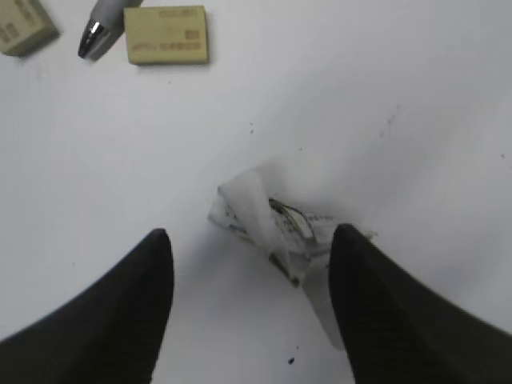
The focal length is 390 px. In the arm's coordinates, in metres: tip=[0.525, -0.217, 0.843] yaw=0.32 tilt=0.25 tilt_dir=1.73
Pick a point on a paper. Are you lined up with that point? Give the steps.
Paper: at (276, 224)
Where the gripper would land: (248, 228)
Gap right in the image ≈ 0.011 m
Gap up in the image ≈ 0.002 m
Image right, in the arm's axes = (cos(yaw), sin(yaw)) = (cos(0.32), sin(0.32)) = (0.949, 0.315)
Image up, in the arm's axes = (-sin(yaw), cos(yaw)) = (-0.315, 0.949)
Move = gap right * image right + gap up * image up = 0.011 * (0.949, 0.315) + 0.002 * (-0.315, 0.949) = (0.010, 0.005) m
New position = tip + move = (0.525, -0.217) + (0.010, 0.005) = (0.535, -0.212) m
Length of the move = sqrt(0.010^2 + 0.005^2) = 0.011 m
Lined up (within 0.02 m)? 0.011 < 0.02, so yes
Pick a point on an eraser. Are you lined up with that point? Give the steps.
Eraser: at (166, 34)
Where the gripper would land: (248, 228)
Gap right in the image ≈ -0.030 m
Gap up in the image ≈ 0.073 m
Image right, in the arm's axes = (cos(yaw), sin(yaw)) = (cos(0.32), sin(0.32)) = (0.949, 0.315)
Image up, in the arm's axes = (-sin(yaw), cos(yaw)) = (-0.315, 0.949)
Move = gap right * image right + gap up * image up = -0.030 * (0.949, 0.315) + 0.073 * (-0.315, 0.949) = (-0.051, 0.060) m
New position = tip + move = (0.525, -0.217) + (-0.051, 0.060) = (0.474, -0.157) m
Length of the move = sqrt((-0.051)^2 + 0.060^2) = 0.079 m
Lined up (within 0.02 m)? 0.079 >= 0.02, so no
